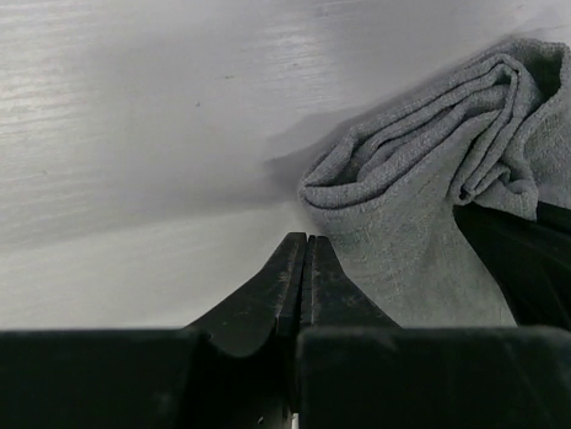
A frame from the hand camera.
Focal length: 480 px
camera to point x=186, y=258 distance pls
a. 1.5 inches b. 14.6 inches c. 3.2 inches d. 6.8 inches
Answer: d
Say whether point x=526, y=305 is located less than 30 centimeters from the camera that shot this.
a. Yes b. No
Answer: a
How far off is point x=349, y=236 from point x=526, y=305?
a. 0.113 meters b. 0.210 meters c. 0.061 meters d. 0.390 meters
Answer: c
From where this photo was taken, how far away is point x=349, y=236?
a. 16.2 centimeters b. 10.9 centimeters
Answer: a
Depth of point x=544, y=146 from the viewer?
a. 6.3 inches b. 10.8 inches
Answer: a
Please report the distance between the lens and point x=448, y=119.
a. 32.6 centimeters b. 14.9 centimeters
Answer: b
